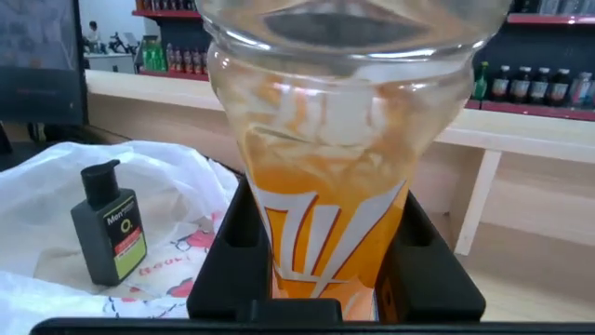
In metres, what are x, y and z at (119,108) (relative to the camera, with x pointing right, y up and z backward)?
(-0.401, 0.131, -0.686)

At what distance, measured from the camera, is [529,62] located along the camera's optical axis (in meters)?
1.601

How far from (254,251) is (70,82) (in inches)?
25.70

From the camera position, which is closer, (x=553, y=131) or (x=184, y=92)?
(x=553, y=131)

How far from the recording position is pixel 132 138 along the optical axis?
0.712m

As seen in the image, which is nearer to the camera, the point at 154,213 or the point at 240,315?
the point at 240,315

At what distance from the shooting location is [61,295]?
0.971ft

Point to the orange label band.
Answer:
(336, 251)

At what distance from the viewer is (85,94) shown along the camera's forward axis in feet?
1.872

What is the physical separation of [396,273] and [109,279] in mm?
369

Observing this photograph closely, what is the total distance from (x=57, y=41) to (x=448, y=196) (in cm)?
72.7

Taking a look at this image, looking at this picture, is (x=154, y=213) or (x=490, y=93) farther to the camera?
(x=490, y=93)

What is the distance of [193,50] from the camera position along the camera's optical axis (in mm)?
2036

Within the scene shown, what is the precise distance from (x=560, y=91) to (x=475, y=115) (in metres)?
1.455

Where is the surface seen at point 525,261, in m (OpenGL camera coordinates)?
(0.305, -0.126, -0.404)

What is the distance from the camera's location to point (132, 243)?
359mm

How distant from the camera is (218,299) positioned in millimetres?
65

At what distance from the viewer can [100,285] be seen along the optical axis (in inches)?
13.57
